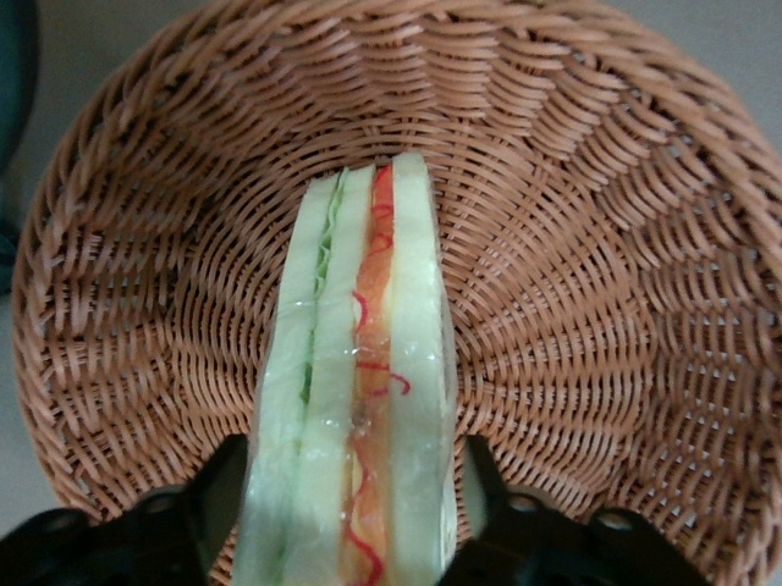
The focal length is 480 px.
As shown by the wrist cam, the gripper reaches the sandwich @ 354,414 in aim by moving up.
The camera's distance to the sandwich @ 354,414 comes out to 4.9 inches.
